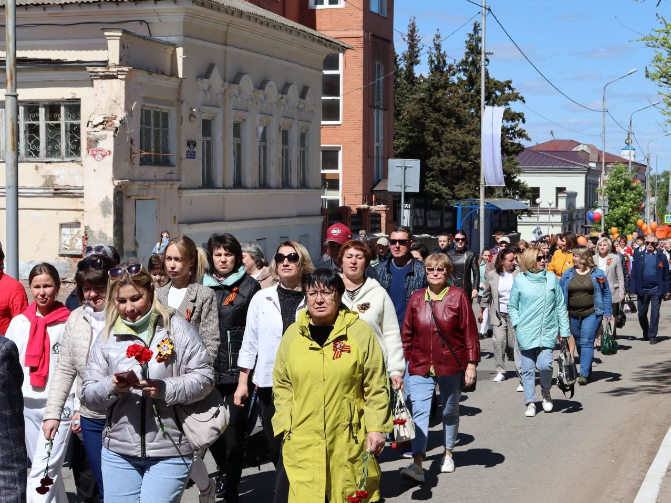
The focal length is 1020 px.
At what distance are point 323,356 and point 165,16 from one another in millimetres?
19826

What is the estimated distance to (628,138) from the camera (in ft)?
214

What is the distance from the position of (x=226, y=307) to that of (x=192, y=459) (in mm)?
2371

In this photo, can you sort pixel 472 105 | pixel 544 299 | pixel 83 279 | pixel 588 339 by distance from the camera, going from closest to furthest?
pixel 83 279 < pixel 544 299 < pixel 588 339 < pixel 472 105

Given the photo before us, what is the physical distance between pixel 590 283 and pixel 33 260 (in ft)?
44.8

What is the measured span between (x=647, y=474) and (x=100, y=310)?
14.9ft

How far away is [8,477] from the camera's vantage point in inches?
152

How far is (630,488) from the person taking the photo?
797 centimetres

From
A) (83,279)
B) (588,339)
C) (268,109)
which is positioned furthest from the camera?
(268,109)

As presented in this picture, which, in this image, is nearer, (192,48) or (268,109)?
(192,48)

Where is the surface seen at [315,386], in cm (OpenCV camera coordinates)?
(-11, 73, 552)

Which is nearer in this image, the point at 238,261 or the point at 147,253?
the point at 238,261

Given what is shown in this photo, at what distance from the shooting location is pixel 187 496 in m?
7.80

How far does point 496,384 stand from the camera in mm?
13464

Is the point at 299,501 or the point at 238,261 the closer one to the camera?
the point at 299,501

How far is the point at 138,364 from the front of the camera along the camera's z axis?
5.26 meters

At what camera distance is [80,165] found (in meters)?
22.5

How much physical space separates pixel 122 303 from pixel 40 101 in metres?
18.6

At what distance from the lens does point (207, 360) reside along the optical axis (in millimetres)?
5439

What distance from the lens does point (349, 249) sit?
764cm

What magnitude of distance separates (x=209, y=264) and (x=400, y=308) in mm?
2210

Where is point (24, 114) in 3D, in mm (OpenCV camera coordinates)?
(-7006, -3083, 22960)

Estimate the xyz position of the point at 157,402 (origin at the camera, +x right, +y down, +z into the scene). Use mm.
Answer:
(-904, 766, 5214)
